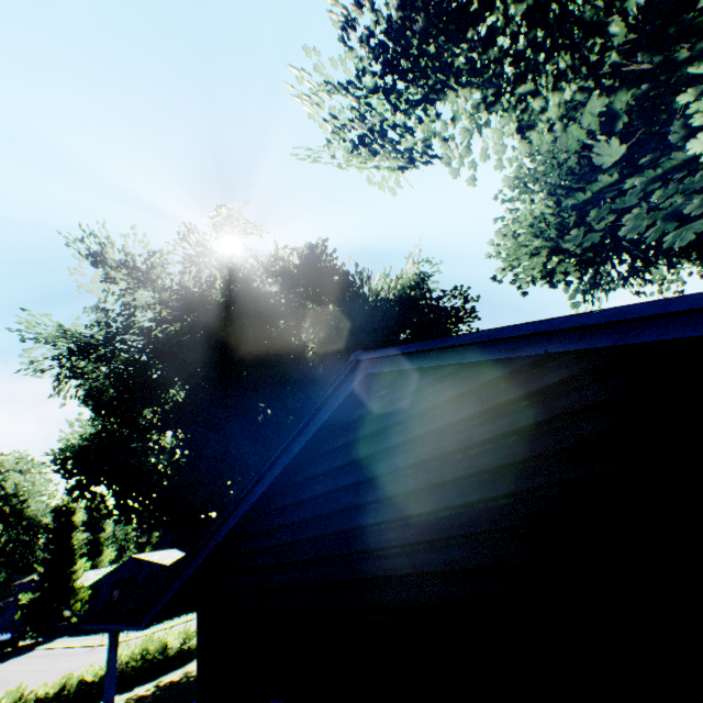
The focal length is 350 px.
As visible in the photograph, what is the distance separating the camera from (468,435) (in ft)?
10.4

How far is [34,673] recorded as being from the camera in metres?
23.0

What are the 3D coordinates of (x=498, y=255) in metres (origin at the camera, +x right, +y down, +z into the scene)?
(5.69, -3.73, 13.63)

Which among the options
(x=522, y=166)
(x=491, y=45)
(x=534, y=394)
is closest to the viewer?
(x=534, y=394)

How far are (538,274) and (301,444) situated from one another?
1228 centimetres

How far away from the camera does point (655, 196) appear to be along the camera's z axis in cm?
801

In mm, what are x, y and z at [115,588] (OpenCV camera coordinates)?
(-28384, 28516, 42344)

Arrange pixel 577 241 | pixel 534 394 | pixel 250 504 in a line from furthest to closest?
1. pixel 577 241
2. pixel 250 504
3. pixel 534 394

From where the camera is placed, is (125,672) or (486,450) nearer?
(486,450)

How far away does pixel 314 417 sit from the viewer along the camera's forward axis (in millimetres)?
3918

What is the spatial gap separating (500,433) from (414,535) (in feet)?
4.29

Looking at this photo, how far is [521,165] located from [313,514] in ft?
56.5

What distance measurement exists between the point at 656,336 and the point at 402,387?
7.25 ft

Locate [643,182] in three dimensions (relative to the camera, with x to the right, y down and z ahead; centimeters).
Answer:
(728, -421, 877)

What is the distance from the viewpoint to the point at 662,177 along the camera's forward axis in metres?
8.40

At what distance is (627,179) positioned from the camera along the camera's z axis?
32.4 feet

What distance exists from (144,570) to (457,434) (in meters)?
53.3

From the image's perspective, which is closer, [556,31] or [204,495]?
[556,31]

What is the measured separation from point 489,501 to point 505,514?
15 cm

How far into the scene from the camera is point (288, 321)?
20.7 metres

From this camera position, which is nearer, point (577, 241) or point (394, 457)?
point (394, 457)

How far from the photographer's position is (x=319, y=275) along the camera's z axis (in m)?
21.9

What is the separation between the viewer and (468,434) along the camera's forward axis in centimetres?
318
